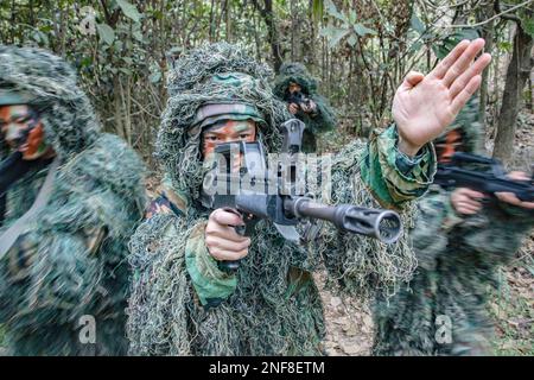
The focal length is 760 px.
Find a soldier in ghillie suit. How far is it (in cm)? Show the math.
Pixel: (266, 258)
Opposite edges: (131, 340), (480, 40)
Span in pixels = √((480 − 131)² + (340 − 40)²) = 460 px
Physical span ≈ 89.4 cm
Depth = focal length × physical span / span in pixels = 760 × 89.4 / 460 = 147.7 cm
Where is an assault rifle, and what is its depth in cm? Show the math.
Pixel: (284, 192)
Opposite edges: (210, 171), (400, 233)
Span in pixels = √((400 − 210)² + (233 − 171)²) = 200 px
Physical span ≈ 34.0 cm
Depth = focal length × physical span / span in pixels = 760 × 34.0 / 200 = 129.2 cm
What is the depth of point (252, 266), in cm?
153.2
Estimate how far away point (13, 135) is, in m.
1.44
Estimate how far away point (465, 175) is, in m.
1.51
